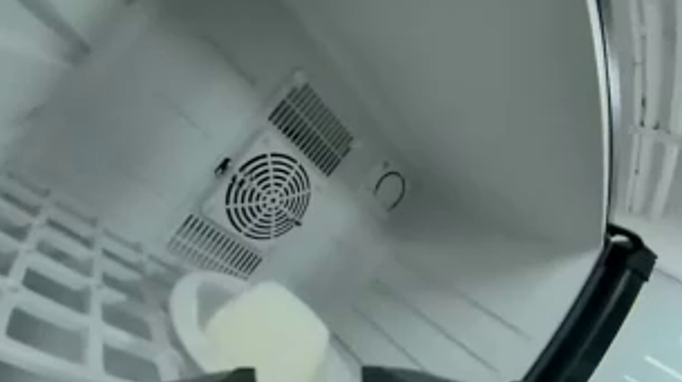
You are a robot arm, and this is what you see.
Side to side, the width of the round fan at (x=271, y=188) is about 7.7 cm.
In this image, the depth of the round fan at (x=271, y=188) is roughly 28.6 cm.
